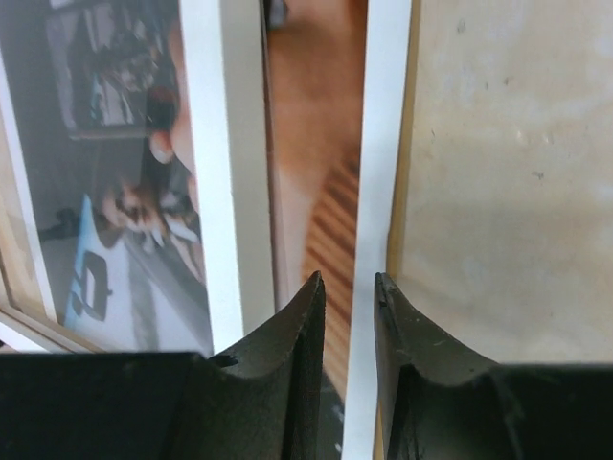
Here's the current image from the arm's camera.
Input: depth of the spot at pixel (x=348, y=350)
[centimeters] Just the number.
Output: 18.1
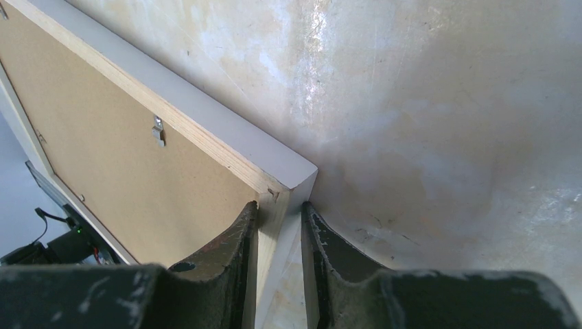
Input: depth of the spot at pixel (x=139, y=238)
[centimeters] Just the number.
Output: 33.4
